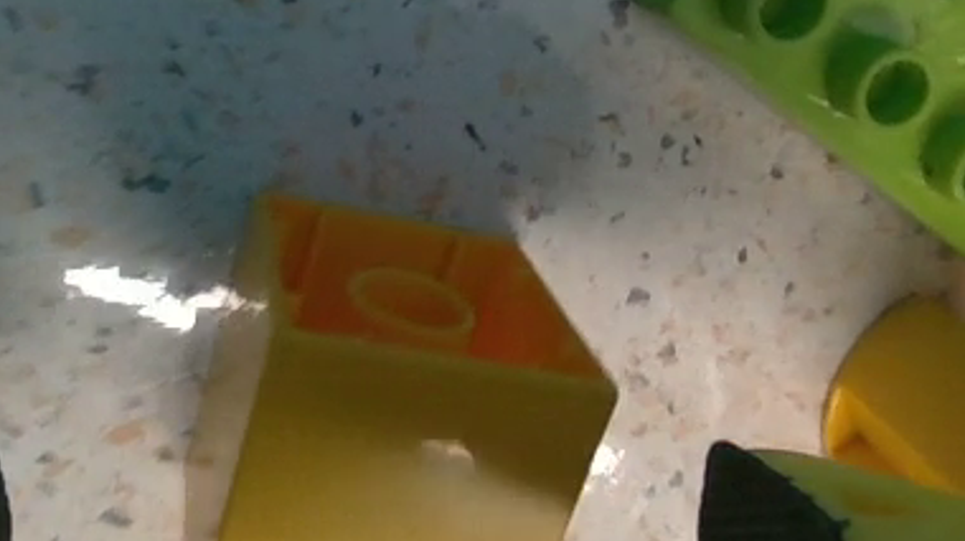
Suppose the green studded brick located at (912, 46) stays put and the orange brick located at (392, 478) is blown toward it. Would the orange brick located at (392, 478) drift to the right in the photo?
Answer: yes
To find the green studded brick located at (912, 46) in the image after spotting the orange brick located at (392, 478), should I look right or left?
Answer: right
